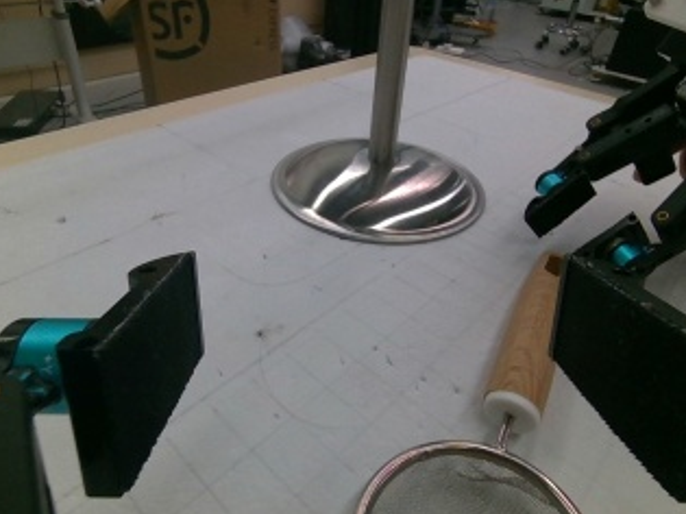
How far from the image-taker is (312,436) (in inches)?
6.88

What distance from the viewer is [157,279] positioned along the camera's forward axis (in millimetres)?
84

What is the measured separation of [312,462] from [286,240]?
0.450ft

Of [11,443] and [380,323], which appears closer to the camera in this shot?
[11,443]

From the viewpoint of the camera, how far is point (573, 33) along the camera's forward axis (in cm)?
343.1

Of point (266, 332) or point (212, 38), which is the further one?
point (212, 38)

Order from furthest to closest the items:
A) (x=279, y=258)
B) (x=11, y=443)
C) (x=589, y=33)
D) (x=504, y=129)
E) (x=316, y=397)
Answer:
1. (x=589, y=33)
2. (x=504, y=129)
3. (x=279, y=258)
4. (x=316, y=397)
5. (x=11, y=443)

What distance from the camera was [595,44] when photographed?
3.247 meters

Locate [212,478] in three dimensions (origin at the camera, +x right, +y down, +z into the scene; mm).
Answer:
(-45, 75, 159)

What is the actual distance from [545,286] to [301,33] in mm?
2408

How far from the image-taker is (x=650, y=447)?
0.076 meters

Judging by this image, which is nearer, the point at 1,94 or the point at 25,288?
the point at 25,288

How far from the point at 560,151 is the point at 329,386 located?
0.319m

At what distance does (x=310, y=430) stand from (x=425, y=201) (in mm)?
180

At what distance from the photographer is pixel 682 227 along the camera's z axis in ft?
0.717

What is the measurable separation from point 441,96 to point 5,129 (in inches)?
71.55

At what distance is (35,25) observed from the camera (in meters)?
1.518

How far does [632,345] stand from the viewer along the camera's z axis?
79 mm

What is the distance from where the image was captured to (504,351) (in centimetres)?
19.6

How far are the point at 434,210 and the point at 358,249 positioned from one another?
65 millimetres

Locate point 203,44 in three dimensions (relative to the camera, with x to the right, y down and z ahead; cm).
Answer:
(-50.2, -76.5, 167.4)

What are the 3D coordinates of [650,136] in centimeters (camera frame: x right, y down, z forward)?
(16.0, -6.3, 24.8)

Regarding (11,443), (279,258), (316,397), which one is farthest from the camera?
(279,258)
